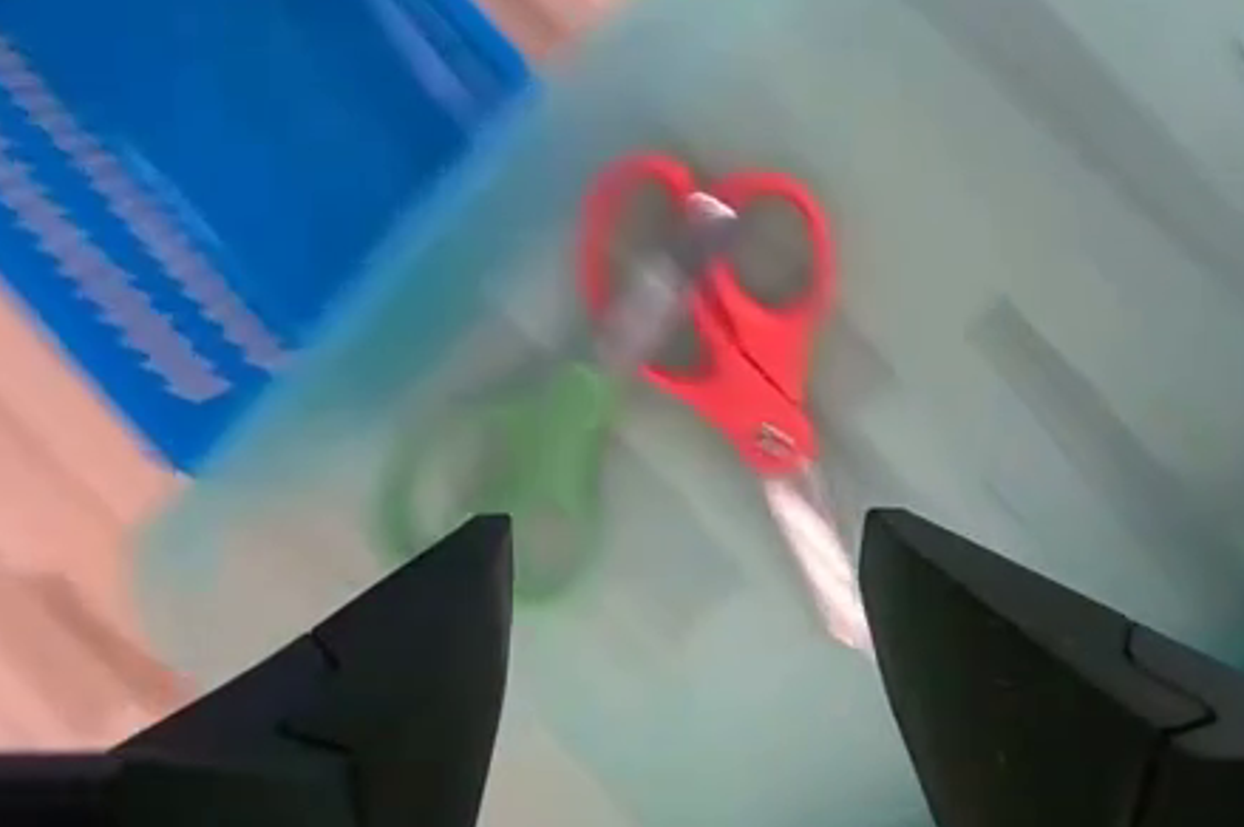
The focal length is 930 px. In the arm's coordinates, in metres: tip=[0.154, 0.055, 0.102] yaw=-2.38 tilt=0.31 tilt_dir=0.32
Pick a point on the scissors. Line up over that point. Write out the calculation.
Scissors: at (743, 392)
Spot straight below the gripper: (802, 377)
Offset right in the picture ≈ -0.013 m
Offset up in the picture ≈ -0.004 m
Picture right, in the arm's axes = (cos(yaw), sin(yaw)) = (cos(-2.38), sin(-2.38)) = (-0.724, -0.690)
Picture up, in the arm's axes = (-sin(yaw), cos(yaw)) = (0.690, -0.724)
Move = offset right × picture right + offset up × picture up = -0.013 × (-0.724, -0.690) + (-0.004) × (0.690, -0.724) = (0.007, 0.012) m
New position = tip + move = (0.154, 0.055) + (0.007, 0.012) = (0.161, 0.067) m
Distance to move = √(0.007² + 0.012²) = 0.014 m
Already lined up (within 0.02 m)? 0.014 < 0.02, so yes
